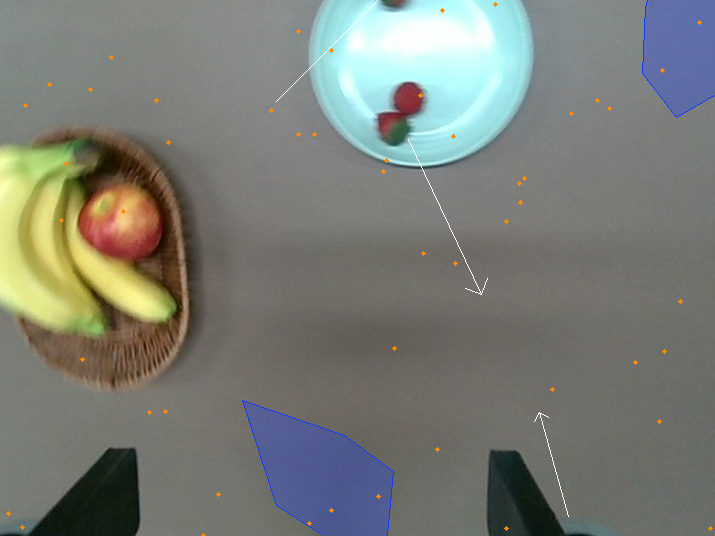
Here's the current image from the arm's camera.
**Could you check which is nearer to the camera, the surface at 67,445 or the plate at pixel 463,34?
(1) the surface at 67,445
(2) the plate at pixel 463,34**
(2)

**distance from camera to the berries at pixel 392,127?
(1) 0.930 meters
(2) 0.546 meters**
(2)

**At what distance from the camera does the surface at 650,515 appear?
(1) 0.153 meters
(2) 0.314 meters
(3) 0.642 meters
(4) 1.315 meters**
(3)

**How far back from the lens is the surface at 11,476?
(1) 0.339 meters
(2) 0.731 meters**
(2)

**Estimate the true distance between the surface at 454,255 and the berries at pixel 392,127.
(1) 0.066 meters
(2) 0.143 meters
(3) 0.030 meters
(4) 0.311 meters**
(2)

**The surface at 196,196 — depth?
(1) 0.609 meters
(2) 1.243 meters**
(1)

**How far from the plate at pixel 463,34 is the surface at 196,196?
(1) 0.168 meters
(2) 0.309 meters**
(2)

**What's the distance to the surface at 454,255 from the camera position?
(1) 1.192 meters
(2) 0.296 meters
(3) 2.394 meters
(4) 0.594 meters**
(4)

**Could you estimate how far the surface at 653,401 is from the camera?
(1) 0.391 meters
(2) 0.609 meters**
(2)

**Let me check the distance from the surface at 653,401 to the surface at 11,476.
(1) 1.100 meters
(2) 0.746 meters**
(2)

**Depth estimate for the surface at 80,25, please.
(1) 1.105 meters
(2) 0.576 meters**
(2)

